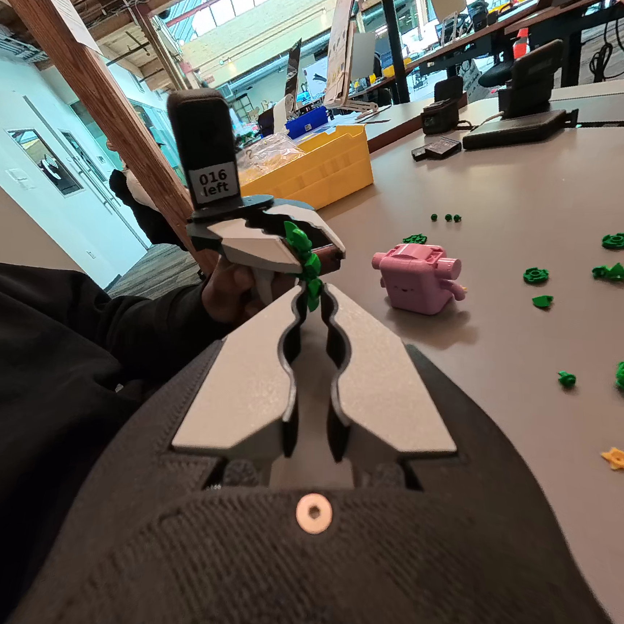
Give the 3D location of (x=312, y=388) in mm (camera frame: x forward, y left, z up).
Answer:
(234, 0, -62)

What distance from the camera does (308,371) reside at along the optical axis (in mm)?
250

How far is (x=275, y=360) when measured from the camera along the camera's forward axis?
8.7cm

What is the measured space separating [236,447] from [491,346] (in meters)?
0.19

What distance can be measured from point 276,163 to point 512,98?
0.46 m

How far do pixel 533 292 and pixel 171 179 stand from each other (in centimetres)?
201.1

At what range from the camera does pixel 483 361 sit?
7.56 inches

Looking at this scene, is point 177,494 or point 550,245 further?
point 550,245

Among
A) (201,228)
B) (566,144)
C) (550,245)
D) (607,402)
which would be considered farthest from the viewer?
(566,144)

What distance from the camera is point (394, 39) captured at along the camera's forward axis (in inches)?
53.24

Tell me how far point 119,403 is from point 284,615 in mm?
271

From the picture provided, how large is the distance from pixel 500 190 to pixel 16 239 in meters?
4.42

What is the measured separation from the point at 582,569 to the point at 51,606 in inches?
6.52

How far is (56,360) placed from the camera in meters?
0.28

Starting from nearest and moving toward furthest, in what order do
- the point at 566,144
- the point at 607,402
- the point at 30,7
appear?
the point at 607,402 < the point at 566,144 < the point at 30,7

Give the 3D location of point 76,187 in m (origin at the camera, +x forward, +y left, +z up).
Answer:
(4.109, 3.284, 1.726)

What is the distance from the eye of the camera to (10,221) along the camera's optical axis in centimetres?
312.5

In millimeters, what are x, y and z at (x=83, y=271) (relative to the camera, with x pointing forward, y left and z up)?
(3592, 2778, 494)

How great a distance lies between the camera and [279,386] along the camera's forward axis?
3.10 inches

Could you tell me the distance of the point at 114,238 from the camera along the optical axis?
14.450 feet

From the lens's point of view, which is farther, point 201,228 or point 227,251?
point 201,228

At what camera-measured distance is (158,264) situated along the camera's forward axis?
13.056ft

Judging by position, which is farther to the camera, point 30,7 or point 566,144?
point 30,7
